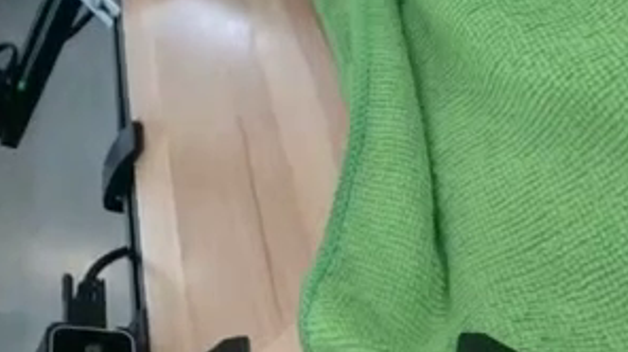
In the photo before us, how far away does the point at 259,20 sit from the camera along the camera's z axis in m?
0.342

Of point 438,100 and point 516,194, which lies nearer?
point 516,194

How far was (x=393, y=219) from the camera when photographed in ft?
0.696

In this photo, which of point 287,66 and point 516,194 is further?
point 287,66

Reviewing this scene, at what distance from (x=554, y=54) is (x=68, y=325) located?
0.852 ft

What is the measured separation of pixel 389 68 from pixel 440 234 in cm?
6.2

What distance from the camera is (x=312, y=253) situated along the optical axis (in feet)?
0.836

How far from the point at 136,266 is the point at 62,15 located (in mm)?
371

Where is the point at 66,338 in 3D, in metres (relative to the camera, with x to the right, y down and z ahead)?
(-0.123, 0.080, 0.329)

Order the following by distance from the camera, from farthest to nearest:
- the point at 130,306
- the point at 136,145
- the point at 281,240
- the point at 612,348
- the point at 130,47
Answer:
the point at 130,47, the point at 136,145, the point at 130,306, the point at 281,240, the point at 612,348

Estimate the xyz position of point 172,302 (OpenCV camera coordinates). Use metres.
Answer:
(-0.072, 0.065, 0.343)

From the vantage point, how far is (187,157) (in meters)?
0.372

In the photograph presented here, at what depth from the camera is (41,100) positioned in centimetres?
73.9

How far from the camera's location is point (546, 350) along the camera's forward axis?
168 millimetres

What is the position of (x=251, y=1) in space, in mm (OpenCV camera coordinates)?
(-32, -87, 354)

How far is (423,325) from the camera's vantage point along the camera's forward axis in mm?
195

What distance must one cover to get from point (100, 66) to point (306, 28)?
317 mm

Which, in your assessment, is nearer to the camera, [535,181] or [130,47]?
[535,181]

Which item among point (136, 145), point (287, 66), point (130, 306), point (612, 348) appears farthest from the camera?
point (136, 145)

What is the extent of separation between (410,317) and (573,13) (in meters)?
0.093

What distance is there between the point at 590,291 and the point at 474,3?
100mm

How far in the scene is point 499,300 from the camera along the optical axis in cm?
18.3

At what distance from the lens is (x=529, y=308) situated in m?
0.175
